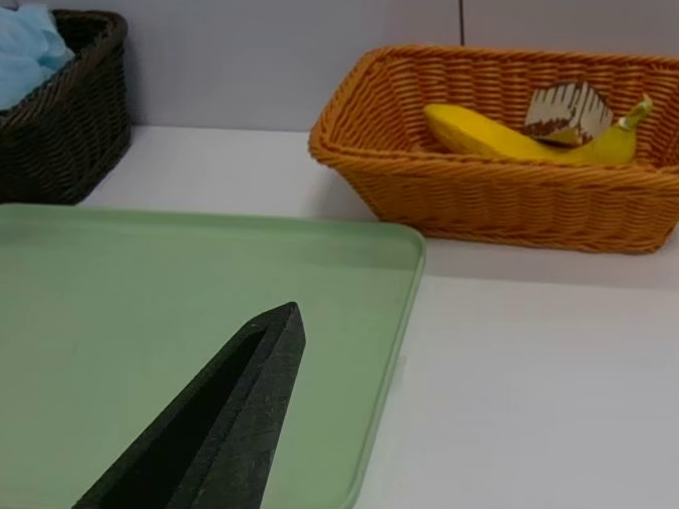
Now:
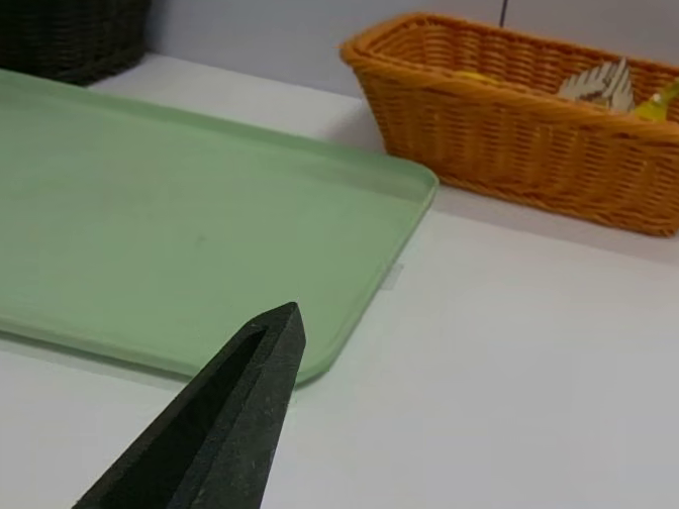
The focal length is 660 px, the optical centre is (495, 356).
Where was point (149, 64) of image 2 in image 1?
[138, 142]
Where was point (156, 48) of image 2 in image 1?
[140, 120]
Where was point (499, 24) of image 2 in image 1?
[461, 42]
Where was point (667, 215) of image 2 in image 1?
[649, 237]
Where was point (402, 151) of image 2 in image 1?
[388, 216]
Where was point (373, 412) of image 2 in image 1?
out of view
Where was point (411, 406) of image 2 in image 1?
out of view
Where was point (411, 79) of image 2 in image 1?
[381, 169]
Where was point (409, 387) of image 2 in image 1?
[427, 503]
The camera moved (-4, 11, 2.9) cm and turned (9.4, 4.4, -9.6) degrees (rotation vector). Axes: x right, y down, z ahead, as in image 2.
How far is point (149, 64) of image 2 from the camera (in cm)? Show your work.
Same point in image 1: (138, 142)
Lens distortion: small
Corrected for the turn = (138, 142) rotated by (-9.4, -4.4, 9.6) degrees = (121, 190)
Parallax in y = 190 - 64 = 126 px
Pixels from centre = 190 - 356 = -166 px
Depth = (focal length · move down - pixels from centre · move ahead) / parallax = (660 · 11 - (-166) · 2.9) / 126 = (7260 - (-481.4)) / 126 = 7741.4 / 126 = 61.4 cm
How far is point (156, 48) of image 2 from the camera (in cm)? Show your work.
Same point in image 1: (140, 120)
Lens distortion: small
Corrected for the turn = (140, 120) rotated by (-9.4, -4.4, 9.6) degrees = (128, 170)
Parallax in y = 170 - 48 = 122 px
Pixels from centre = 170 - 356 = -186 px
Depth = (focal length · move down - pixels from centre · move ahead) / parallax = (660 · 11 - (-186) · 2.9) / 122 = (7260 - (-539.4)) / 122 = 7799.4 / 122 = 63.9 cm
